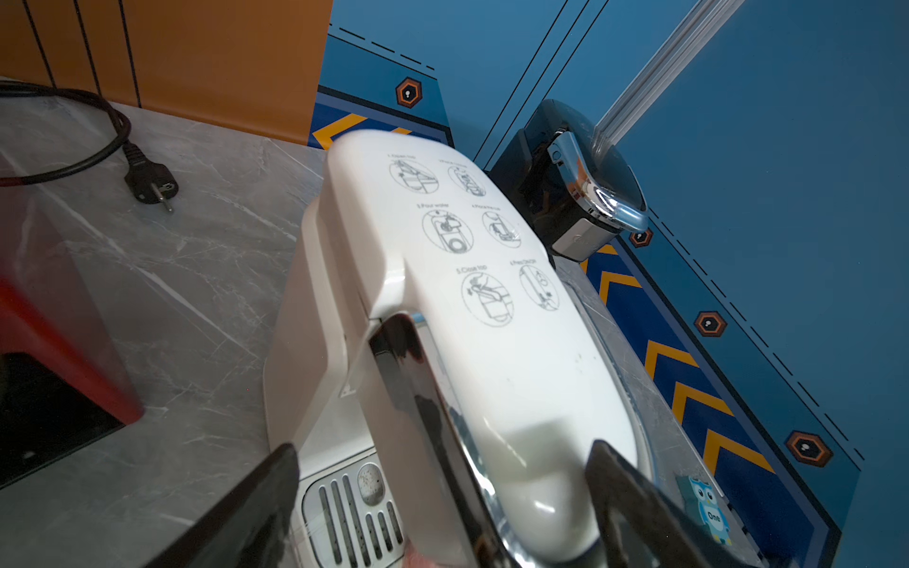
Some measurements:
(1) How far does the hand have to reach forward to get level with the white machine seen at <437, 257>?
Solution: 53 mm.
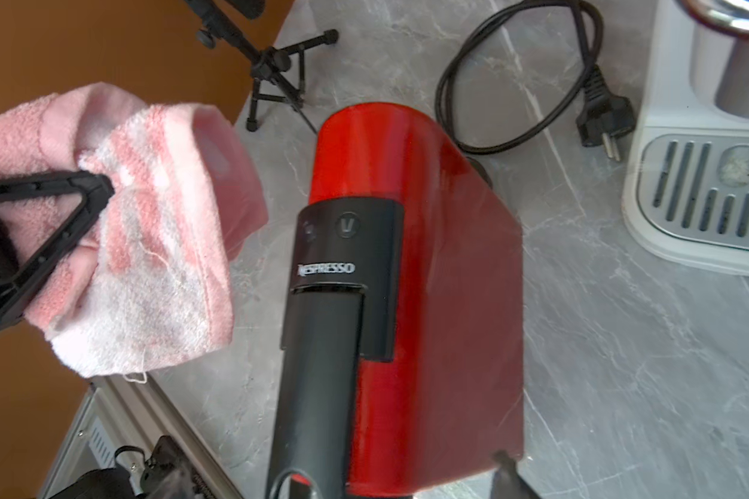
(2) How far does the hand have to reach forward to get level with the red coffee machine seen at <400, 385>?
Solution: 78 mm.
